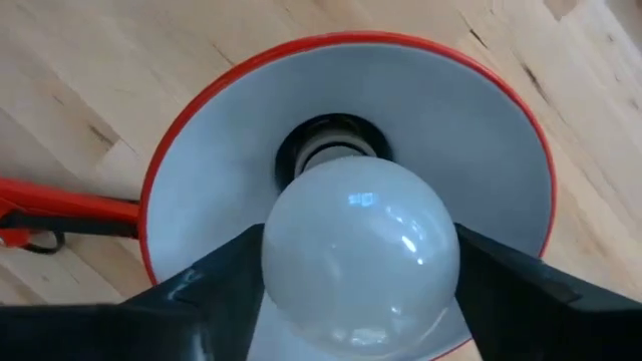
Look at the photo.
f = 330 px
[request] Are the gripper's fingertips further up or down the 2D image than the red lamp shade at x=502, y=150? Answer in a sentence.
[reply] In the 2D image, the gripper's fingertips appear further down.
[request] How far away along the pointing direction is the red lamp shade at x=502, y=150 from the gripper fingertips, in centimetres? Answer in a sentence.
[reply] Counting only the direction the gripper points, the red lamp shade at x=502, y=150 is ahead of the jaw tips by 0.8 centimetres.
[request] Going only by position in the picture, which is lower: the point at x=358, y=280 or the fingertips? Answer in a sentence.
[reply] The point at x=358, y=280 is lower in the picture.
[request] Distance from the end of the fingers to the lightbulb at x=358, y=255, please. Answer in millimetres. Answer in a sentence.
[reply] Right now, the lightbulb at x=358, y=255 is 28 millimetres from the gripper tips.
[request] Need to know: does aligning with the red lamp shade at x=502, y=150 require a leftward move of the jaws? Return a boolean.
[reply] False
